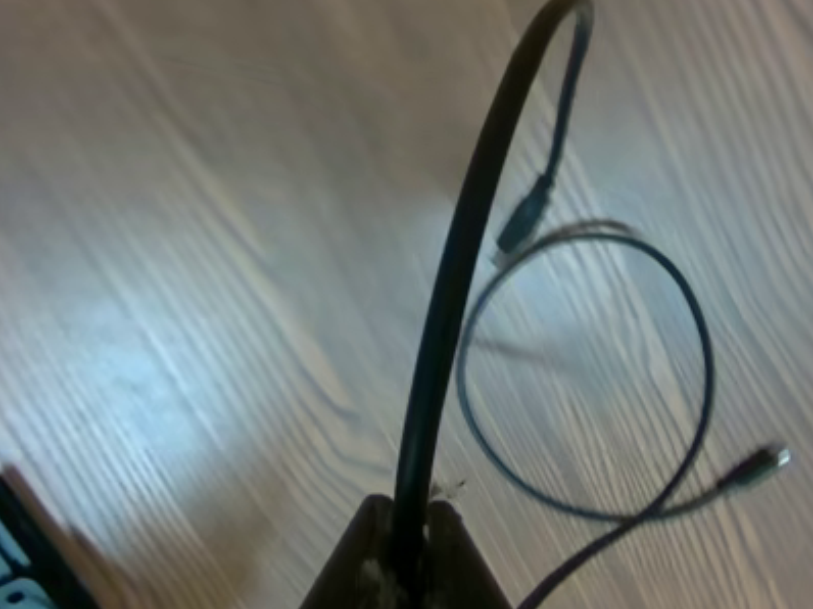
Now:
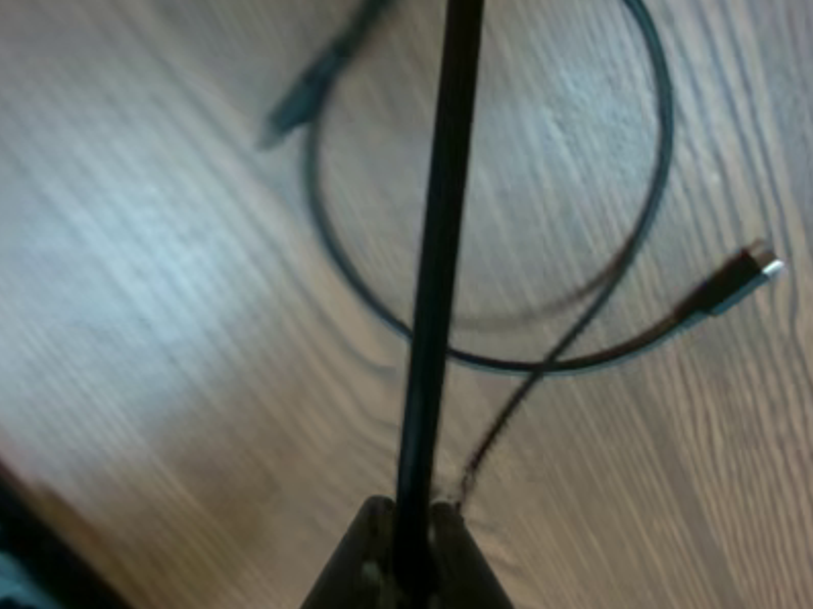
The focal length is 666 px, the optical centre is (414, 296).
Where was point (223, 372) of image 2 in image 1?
[228, 419]
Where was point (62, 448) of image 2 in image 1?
[93, 489]
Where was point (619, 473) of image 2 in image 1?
[538, 500]
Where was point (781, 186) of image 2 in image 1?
[621, 267]
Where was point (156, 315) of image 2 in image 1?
[180, 372]
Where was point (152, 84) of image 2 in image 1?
[193, 204]
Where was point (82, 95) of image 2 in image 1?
[145, 211]
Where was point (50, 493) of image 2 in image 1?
[77, 534]
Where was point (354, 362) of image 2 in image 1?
[327, 408]
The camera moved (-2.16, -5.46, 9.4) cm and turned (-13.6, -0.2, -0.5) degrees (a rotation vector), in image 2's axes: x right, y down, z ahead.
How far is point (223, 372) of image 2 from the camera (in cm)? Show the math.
In image 1: (228, 419)
Lens distortion: small
With the camera's turn undone = (228, 419) rotated by (13.6, 0.2, 0.5) degrees = (233, 258)
Shift in y = 258 - 372 = -114 px
Pixels from centre = 258 - 296 = -38 px
Depth = (focal length × move down - pixels from centre × move ahead) / shift = (666 × (-5.46) - (-38) × 9.4) / (-114) = (-3636.36 - (-357.2)) / (-114) = -3279.16 / (-114) = 28.8 cm
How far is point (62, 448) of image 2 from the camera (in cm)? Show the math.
In image 1: (93, 489)
Lens distortion: small
With the camera's turn undone = (93, 489) rotated by (13.6, 0.2, 0.5) degrees = (107, 323)
Shift in y = 323 - 448 = -125 px
Pixels from centre = 323 - 296 = 27 px
Depth = (focal length × move down - pixels from centre × move ahead) / shift = (666 × (-5.46) - 27 × 9.4) / (-125) = (-3636.36 - 253.8) / (-125) = -3890.16 / (-125) = 31.1 cm
